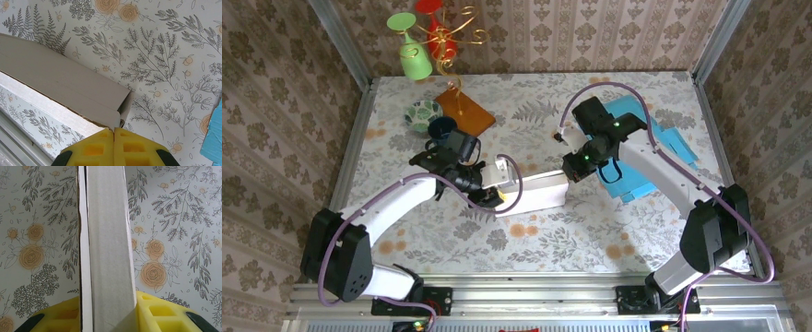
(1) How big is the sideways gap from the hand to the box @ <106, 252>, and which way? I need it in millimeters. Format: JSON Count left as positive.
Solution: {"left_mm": 5}
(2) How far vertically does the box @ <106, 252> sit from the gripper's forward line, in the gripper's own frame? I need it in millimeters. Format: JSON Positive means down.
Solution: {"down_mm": -37}
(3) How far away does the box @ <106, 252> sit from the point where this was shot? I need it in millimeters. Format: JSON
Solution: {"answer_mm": 75}
